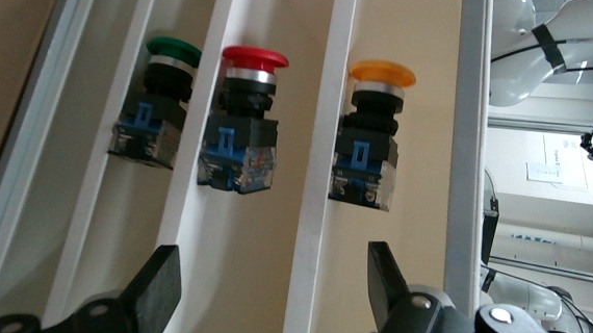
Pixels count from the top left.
Suppose the picture is shown in a mirror. Does the green button at 160,107 then appear on the right? yes
If you guide a person facing the camera toward the green button at 160,107 by clock directions, with 12 straight ahead, is it closer to 9 o'clock or 3 o'clock? 3 o'clock
To widen the gap between the red button at 243,125 and the orange button at 369,134 by nudging only the orange button at 369,134, which side of the orange button at 369,134 do you touch, left or right, in the camera's view? left
